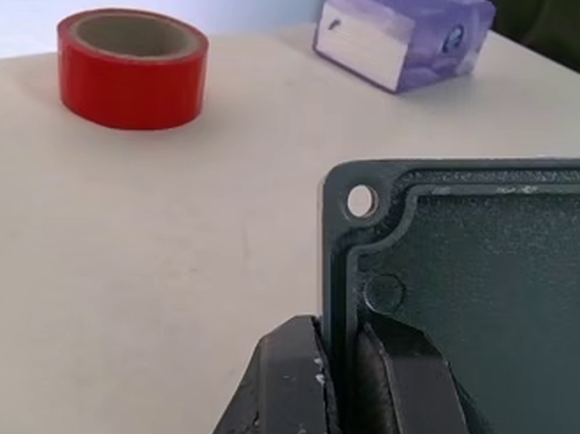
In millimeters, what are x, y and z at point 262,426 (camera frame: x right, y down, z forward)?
(-3, 21, 67)

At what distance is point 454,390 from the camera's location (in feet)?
0.234

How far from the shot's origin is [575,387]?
0.342ft

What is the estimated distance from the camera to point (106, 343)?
0.301 meters

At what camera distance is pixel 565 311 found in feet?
0.341

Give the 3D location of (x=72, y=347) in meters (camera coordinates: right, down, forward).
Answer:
(-0.095, 0.057, 0.296)

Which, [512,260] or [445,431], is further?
[512,260]

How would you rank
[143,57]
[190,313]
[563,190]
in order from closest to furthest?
1. [563,190]
2. [190,313]
3. [143,57]

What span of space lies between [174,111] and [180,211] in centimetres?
11.0

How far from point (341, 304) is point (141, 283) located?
0.262 meters

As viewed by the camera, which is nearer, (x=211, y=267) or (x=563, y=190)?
(x=563, y=190)

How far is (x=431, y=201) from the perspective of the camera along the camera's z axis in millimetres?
98

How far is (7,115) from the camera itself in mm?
461

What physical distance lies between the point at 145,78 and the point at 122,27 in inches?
2.85

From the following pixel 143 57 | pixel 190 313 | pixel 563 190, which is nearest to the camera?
pixel 563 190

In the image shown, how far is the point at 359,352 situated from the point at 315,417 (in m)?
0.020

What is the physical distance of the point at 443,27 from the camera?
1.998 ft

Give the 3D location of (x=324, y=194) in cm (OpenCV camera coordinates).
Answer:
(0.4, -0.3, 9.0)

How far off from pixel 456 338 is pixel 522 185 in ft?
0.080

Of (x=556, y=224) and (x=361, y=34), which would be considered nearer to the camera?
(x=556, y=224)

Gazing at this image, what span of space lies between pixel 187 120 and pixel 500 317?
41.5 centimetres

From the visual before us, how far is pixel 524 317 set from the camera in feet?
0.339

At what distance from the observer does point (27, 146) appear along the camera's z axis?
0.433 m
